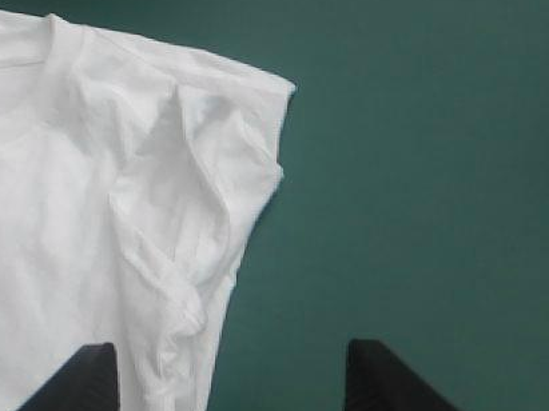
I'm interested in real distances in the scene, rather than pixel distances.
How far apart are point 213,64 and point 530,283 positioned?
241 millimetres

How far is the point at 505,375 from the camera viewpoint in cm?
39.5

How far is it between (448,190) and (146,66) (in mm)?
209

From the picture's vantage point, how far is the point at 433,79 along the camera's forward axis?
17.70 inches

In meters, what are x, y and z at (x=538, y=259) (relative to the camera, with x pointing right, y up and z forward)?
(0.159, -0.033, 0.419)

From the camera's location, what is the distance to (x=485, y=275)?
41.2 centimetres

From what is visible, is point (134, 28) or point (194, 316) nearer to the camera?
point (194, 316)

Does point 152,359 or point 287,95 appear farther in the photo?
point 287,95

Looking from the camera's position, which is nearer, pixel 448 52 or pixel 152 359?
pixel 152 359

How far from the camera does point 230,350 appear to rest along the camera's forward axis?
1.257 ft

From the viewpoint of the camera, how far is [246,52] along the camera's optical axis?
44.4 cm

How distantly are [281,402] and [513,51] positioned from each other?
27.8 cm

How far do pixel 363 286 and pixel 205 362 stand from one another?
10.6 cm

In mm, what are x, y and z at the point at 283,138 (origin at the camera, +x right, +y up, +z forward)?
(6, 43, 428)

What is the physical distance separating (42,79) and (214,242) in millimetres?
157

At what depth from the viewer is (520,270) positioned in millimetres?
415

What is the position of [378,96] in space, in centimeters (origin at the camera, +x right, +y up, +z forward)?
(6.8, 7.1, 44.2)

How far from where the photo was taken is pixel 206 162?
407 mm

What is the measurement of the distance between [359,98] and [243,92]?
0.08m

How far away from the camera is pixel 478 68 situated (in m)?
0.46

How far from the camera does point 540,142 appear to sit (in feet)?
1.45
